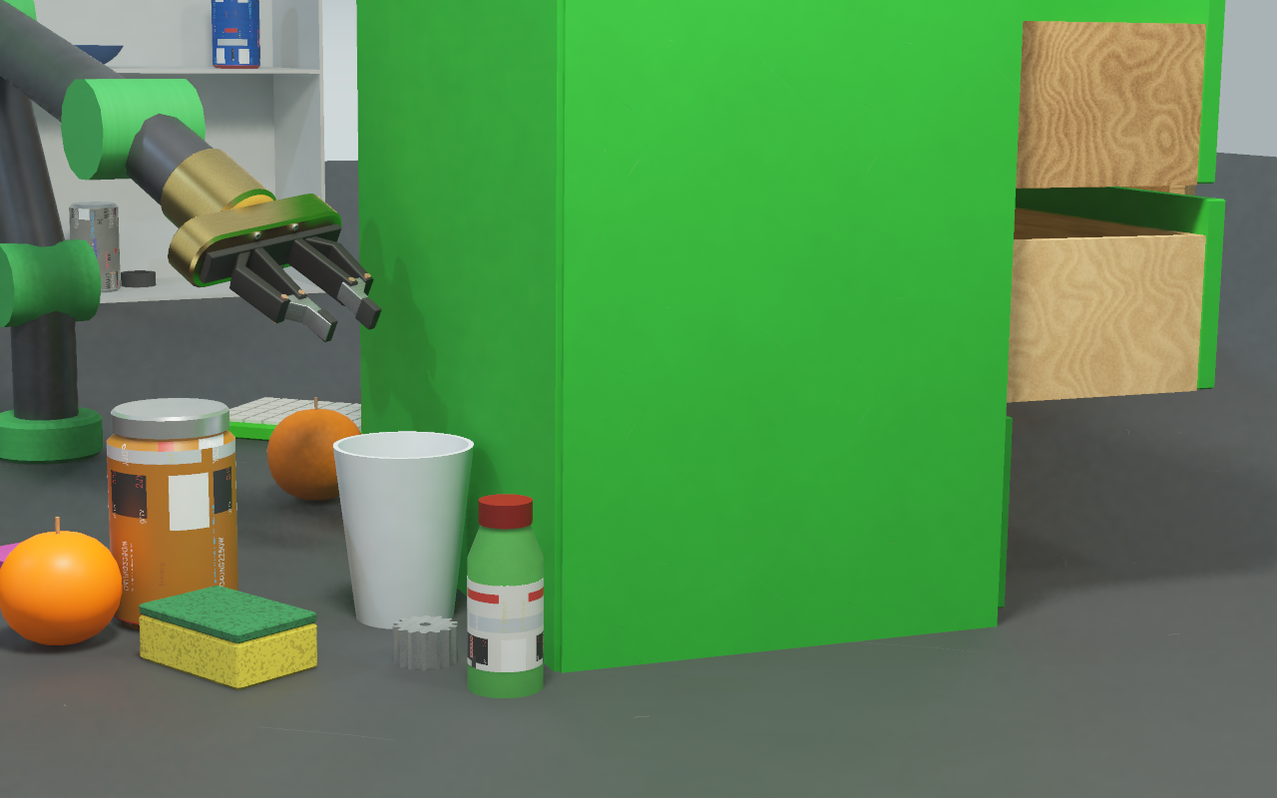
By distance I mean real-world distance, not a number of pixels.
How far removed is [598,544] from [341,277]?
31.6cm

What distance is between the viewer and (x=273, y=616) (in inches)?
46.51

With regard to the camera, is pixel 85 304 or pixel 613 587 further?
pixel 85 304

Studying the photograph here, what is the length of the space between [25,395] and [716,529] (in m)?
0.791

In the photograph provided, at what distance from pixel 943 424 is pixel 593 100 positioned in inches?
11.88

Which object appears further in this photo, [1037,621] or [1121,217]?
[1121,217]

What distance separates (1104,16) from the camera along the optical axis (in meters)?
1.399

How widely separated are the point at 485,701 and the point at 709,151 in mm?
334

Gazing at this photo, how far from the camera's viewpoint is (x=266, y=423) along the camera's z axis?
6.133ft

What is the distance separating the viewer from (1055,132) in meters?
1.270

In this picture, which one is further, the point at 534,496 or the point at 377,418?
the point at 377,418

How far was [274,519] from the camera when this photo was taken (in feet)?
5.132

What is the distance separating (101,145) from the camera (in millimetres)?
1416

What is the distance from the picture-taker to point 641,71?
115.1 cm

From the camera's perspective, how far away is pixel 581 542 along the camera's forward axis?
118.5 centimetres

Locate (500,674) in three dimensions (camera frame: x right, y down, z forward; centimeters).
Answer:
(-7.7, 15.3, 114.4)

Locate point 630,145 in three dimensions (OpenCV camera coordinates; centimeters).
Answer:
(-0.5, -14.2, 115.6)
